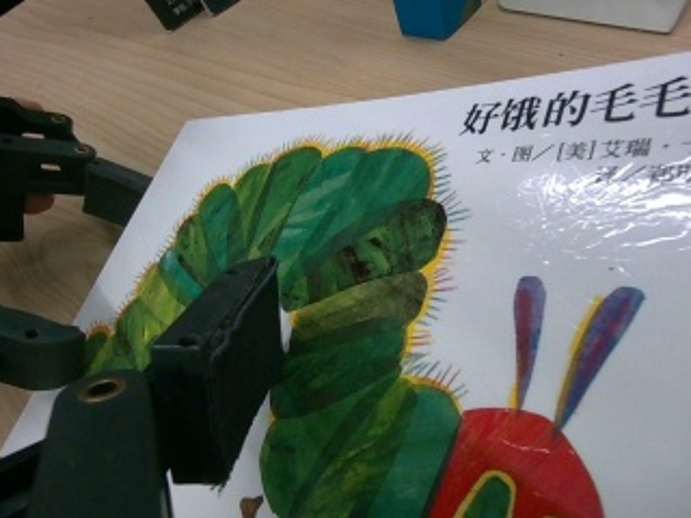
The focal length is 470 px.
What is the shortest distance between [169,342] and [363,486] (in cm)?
3.9

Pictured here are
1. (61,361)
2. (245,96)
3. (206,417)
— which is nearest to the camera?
(206,417)

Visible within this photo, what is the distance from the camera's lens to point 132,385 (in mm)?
64

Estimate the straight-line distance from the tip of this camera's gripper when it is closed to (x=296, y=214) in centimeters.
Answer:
3.5

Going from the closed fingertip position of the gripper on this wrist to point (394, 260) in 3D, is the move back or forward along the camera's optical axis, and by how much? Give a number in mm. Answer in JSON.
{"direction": "back", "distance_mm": 19}

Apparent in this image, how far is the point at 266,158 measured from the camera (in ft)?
0.456

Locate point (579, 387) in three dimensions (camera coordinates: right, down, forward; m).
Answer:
(0.035, 0.019, 0.067)

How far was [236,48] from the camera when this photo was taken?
28.7 cm

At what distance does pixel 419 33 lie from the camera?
0.234 m

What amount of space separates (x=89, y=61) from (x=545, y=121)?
13.68 inches

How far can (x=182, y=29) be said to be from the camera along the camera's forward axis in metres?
0.325

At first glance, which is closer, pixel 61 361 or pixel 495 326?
pixel 495 326

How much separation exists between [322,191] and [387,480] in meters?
0.065

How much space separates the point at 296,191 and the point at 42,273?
0.562ft

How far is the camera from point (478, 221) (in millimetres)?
87

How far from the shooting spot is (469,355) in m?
0.078

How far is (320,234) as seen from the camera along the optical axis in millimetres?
104

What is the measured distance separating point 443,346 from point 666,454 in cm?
3.6

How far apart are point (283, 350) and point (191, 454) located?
1.09 inches

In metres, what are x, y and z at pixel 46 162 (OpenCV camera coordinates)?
(-0.111, -0.036, 0.185)

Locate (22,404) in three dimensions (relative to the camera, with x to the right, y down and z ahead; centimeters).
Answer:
(-12.1, 5.5, 18.9)

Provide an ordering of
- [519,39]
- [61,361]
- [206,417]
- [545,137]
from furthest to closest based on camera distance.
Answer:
[519,39] > [61,361] > [545,137] > [206,417]

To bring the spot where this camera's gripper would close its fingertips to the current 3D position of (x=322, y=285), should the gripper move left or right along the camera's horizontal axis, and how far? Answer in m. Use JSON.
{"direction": "left", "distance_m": 0.024}

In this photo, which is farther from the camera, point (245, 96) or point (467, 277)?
point (245, 96)

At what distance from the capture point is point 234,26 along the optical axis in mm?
303

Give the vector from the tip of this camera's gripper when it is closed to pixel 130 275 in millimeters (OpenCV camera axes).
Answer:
(-88, -1, 46)

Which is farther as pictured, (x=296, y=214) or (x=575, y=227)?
(x=296, y=214)
